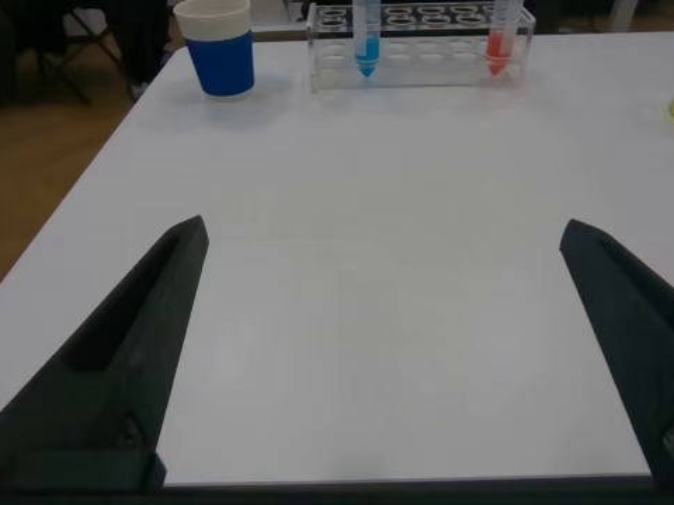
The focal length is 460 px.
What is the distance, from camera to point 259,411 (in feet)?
0.783

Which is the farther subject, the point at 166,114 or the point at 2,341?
the point at 166,114

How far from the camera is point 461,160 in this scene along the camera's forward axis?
40.1 centimetres

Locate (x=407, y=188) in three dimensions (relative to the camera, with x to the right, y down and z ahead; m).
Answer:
(0.059, -0.053, 0.374)

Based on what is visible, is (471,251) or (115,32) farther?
(115,32)

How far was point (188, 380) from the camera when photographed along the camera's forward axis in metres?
0.254

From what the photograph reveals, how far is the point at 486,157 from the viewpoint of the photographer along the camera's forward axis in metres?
0.403

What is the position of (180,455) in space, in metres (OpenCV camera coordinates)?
(-0.077, 0.100, 0.224)

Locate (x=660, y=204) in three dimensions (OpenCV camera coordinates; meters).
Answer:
(0.254, -0.038, 0.346)

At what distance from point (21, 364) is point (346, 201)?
240mm

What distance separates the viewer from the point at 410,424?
0.753ft

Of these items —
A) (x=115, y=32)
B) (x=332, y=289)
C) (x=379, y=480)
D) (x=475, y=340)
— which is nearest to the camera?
(x=379, y=480)

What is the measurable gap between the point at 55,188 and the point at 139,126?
147.6 centimetres

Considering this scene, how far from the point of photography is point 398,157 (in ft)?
1.340

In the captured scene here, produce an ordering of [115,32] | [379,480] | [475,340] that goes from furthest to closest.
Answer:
[115,32] → [475,340] → [379,480]

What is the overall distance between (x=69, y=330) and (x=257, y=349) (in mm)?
121

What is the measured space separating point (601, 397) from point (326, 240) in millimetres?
197

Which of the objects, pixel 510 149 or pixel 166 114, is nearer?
pixel 510 149

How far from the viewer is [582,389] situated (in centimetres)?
23.8

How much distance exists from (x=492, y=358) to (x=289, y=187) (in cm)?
21.3

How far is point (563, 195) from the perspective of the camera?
359mm

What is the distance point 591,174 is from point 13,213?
1792 millimetres

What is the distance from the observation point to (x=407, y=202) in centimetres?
36.1
